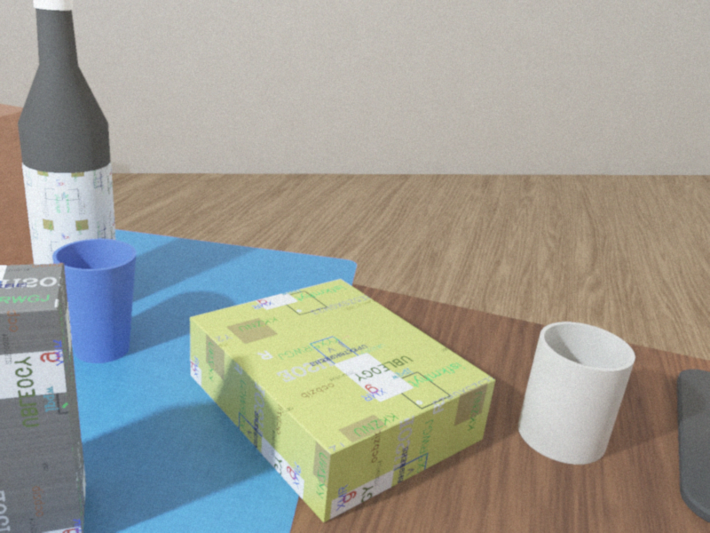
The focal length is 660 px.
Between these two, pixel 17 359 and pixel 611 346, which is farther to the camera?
pixel 611 346

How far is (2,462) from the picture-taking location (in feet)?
1.19

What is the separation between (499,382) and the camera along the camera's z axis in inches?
24.26

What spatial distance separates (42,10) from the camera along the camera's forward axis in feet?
1.79

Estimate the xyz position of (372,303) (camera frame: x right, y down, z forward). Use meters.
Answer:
(0.016, 0.034, 0.607)

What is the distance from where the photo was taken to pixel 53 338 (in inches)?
13.48

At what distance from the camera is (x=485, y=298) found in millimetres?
2246

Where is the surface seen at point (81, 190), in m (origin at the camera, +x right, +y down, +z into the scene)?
(-0.248, -0.069, 0.593)

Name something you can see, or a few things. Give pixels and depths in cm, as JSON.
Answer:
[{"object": "mug", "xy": [574, 392], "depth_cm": 49.6}, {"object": "box", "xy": [338, 391], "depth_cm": 47.7}, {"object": "cup", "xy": [98, 297], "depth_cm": 54.8}, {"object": "bottle", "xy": [64, 143], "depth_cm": 57.0}]

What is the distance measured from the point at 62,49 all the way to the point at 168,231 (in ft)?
6.57

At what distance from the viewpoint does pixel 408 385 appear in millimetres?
492

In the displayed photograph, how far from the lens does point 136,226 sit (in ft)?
8.28

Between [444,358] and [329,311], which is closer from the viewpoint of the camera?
[444,358]

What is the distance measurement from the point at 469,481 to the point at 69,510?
0.28m

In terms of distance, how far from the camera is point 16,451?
1.192 feet

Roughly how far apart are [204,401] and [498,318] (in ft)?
1.13

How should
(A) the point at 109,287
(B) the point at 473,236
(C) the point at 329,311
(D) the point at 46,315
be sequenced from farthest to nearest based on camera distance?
(B) the point at 473,236
(C) the point at 329,311
(A) the point at 109,287
(D) the point at 46,315

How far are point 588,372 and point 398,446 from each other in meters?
0.15
